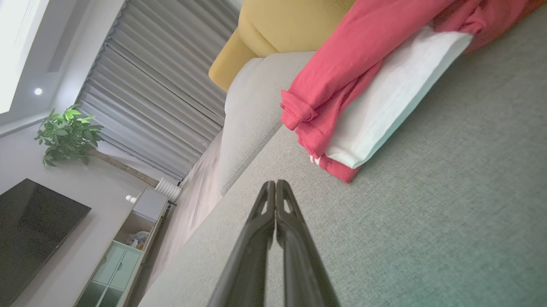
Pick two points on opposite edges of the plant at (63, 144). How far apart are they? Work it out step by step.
True span: about 77.4 cm
Edges: (51, 166), (81, 114)
Apparent span = sqrt((81 - 51)^2 + (166 - 114)^2) = 60 px
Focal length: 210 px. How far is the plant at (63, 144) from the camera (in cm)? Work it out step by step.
Distance = focal length * true span / apparent span = 210 * 77.4 / 60 = 270.9 cm
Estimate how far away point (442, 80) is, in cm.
17.0
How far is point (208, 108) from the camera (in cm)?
351.2
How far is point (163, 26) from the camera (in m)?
2.919
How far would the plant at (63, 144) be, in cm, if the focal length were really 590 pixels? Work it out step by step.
Distance = focal length * true span / apparent span = 590 * 77.4 / 60 = 761.1 cm
